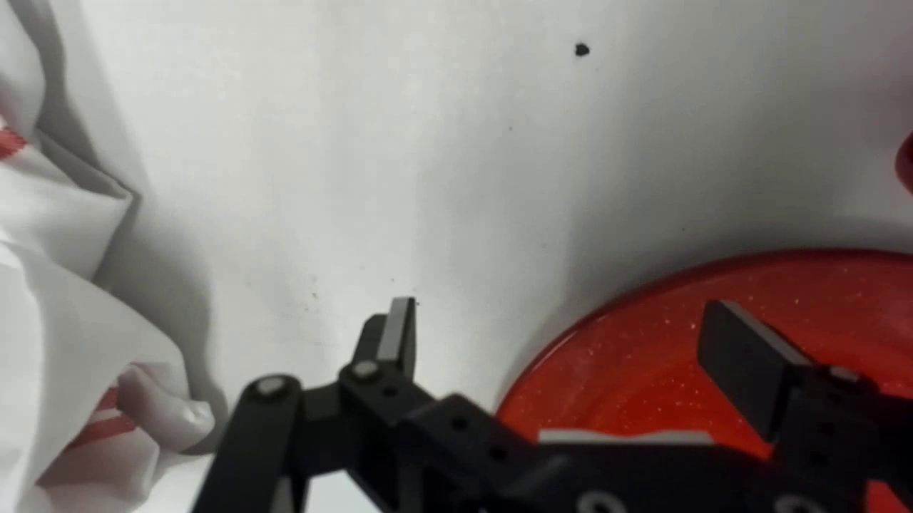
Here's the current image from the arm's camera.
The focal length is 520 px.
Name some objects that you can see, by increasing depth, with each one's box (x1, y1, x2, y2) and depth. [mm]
white cloth: [0, 0, 213, 513], 219 mm
red object: [65, 386, 136, 450], 234 mm

